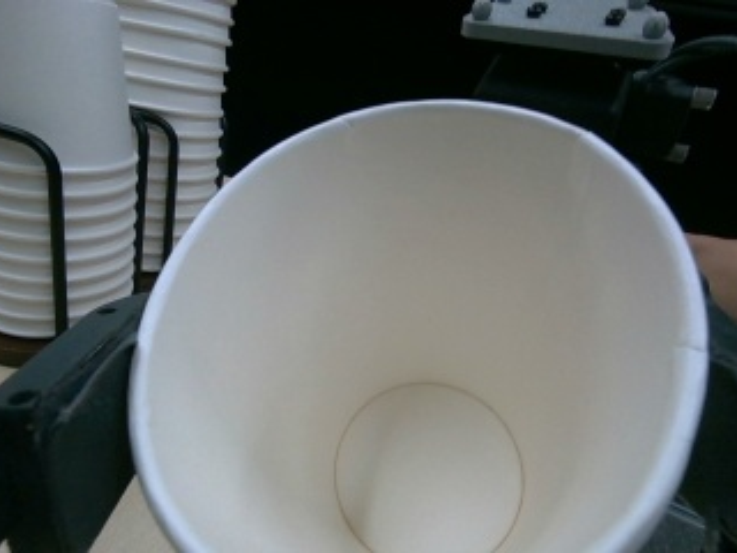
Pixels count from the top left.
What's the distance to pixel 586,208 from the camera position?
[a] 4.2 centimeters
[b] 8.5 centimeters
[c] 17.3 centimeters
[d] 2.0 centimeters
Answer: b
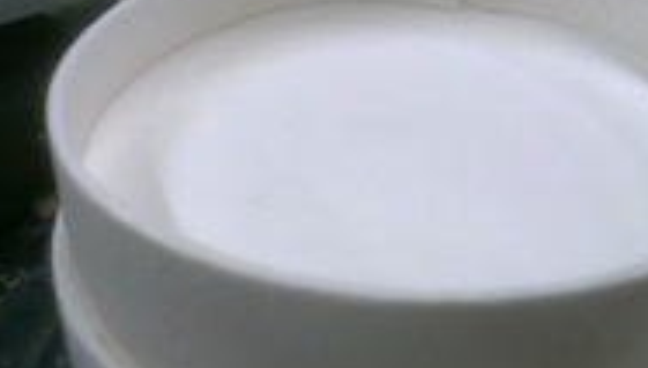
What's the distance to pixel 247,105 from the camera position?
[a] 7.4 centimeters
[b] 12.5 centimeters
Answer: a
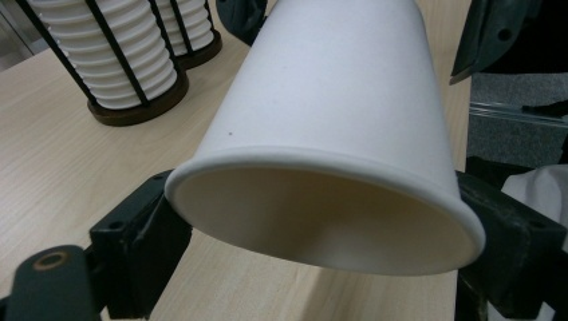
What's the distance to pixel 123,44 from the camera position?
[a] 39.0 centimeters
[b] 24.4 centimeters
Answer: b
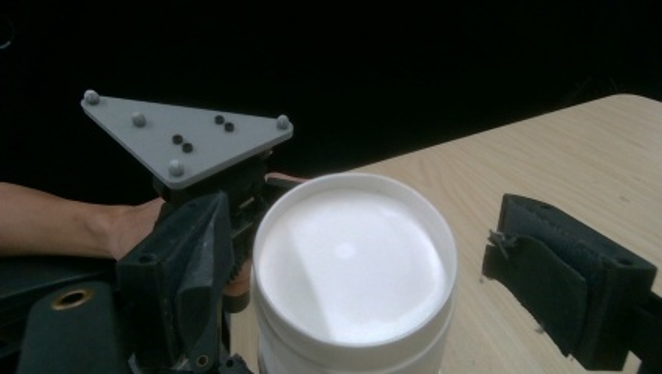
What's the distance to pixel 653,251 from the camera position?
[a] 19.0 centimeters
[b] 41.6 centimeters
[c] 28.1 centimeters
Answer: c
